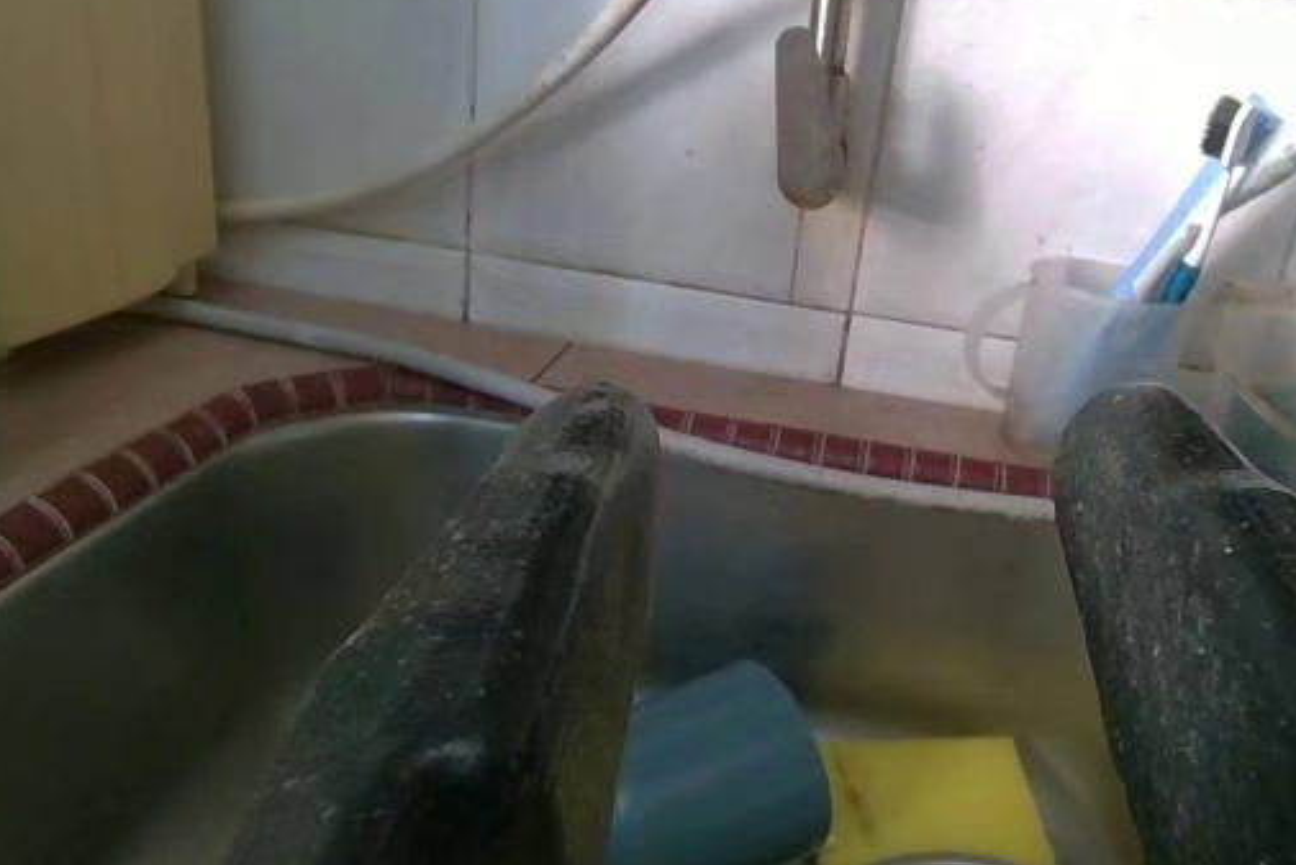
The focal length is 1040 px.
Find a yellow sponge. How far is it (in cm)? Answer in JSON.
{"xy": [912, 796], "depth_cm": 42.5}
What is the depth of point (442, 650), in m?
0.06
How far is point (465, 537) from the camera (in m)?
0.07
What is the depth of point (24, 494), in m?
0.32
